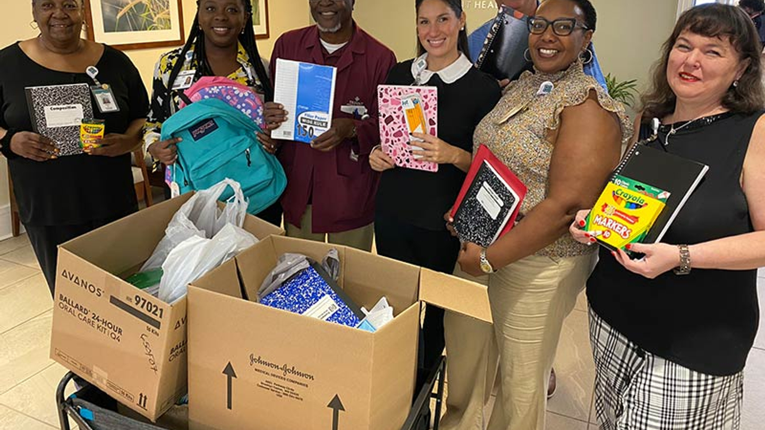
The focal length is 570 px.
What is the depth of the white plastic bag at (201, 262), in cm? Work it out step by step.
Endpoints: (157, 296), (246, 230)
True size ≈ 22.9 cm
Apparent size = √((246 − 157)² + (296 − 230)²) = 111 px
Distance = focal length × true size ÷ apparent size = 570 × 22.9 ÷ 111 = 117.6 cm
